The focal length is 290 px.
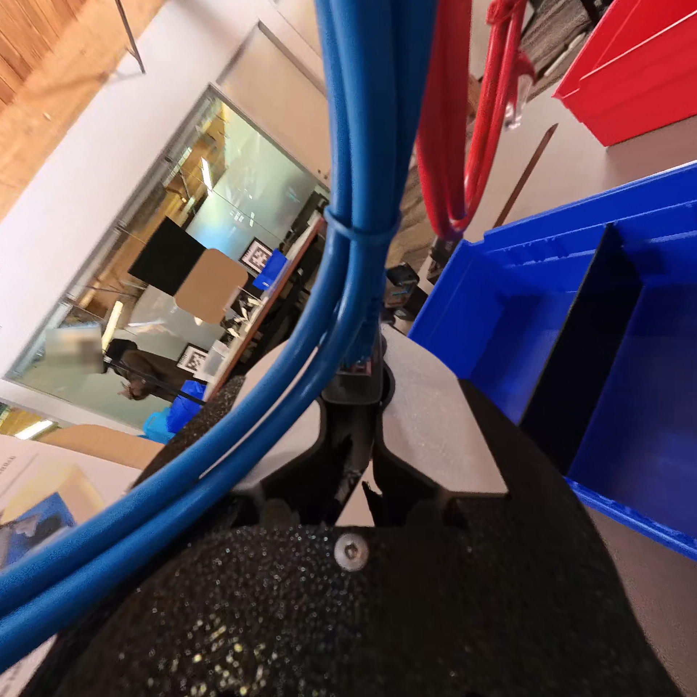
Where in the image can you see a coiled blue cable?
(362, 150)

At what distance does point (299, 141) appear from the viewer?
144.87 inches

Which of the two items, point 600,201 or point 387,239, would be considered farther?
point 600,201

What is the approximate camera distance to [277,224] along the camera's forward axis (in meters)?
3.721

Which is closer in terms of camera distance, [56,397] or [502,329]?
[502,329]

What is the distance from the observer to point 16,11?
2.252 m

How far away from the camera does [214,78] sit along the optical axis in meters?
3.208

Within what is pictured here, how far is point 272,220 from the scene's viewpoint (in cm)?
369.3

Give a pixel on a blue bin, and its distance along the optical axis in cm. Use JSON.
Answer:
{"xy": [528, 264], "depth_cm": 31.5}

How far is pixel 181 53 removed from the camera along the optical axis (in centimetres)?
307.2

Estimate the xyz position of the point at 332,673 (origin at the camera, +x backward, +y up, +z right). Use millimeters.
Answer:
(-38, -42, -2)

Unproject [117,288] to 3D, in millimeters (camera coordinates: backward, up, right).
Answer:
(-3368, 688, -2666)

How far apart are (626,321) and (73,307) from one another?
14.109ft

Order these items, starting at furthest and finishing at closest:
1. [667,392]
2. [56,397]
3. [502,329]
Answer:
[56,397] → [502,329] → [667,392]

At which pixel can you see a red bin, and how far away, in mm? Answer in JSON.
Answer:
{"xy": [622, 94], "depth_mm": 317}

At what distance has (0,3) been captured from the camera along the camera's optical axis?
214.0 cm

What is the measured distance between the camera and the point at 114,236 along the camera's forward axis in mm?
3147

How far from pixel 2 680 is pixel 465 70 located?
473 mm

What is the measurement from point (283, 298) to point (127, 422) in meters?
2.852

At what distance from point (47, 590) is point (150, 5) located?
189.13 inches
